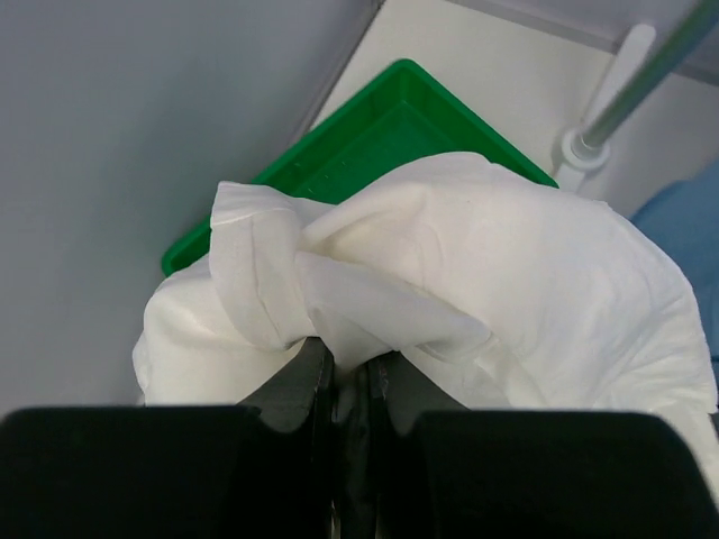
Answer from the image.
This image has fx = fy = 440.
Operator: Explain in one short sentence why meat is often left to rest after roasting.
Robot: Resting helps the meat keep its juices when it is cut.
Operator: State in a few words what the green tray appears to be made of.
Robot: Smooth plastic
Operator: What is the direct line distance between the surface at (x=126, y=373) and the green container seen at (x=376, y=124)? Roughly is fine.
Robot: Roughly 43 cm.
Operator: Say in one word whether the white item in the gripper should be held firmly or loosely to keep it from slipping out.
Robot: Firmly
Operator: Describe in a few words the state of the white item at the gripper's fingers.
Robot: Crumpled and bunched up
